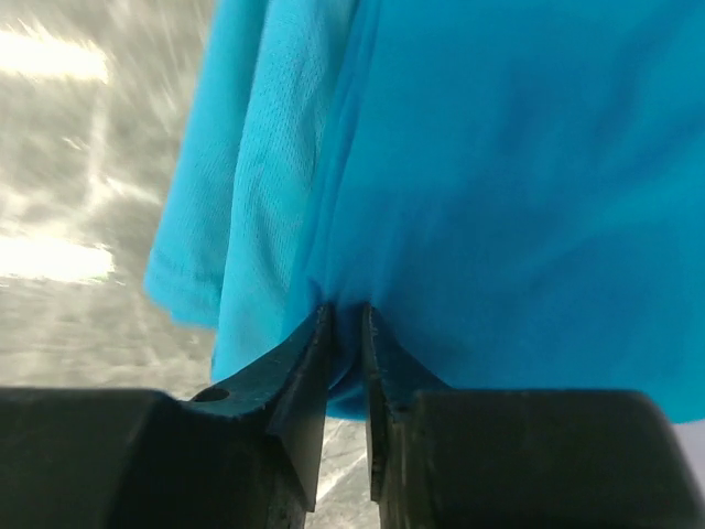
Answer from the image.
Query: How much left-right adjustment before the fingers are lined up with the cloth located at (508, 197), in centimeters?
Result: right: 5.7cm
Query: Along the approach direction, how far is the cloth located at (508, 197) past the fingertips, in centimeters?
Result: 3.4cm
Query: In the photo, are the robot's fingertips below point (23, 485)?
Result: no
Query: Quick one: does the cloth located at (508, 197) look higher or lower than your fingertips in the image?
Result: higher
